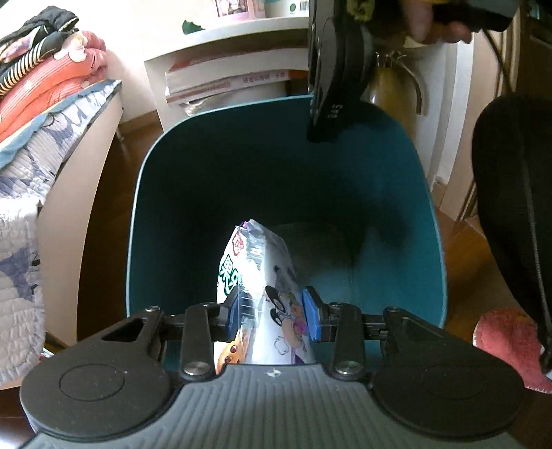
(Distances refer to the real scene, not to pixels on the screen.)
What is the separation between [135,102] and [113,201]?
2.367ft

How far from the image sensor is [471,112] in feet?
1.079

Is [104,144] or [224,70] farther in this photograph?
[104,144]

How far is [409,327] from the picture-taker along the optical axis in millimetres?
84

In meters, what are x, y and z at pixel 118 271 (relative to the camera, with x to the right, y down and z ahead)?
(-0.355, 0.098, 0.531)

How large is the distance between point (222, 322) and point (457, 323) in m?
0.456

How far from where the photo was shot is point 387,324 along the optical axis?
8.3cm

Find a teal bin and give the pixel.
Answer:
(172, 207)

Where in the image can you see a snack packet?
[255,276]

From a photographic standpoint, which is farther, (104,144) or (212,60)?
(104,144)

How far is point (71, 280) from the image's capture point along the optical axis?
0.263 m

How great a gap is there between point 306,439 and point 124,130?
1.452m

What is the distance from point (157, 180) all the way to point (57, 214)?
221mm

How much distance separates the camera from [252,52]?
26.6 centimetres

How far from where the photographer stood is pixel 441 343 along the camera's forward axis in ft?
0.202

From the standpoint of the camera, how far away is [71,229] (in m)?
0.311

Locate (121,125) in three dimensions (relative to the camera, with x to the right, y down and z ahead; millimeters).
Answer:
(-768, -542, 1112)

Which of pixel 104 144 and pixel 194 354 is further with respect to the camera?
pixel 104 144

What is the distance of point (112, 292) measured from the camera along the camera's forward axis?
19.45 inches
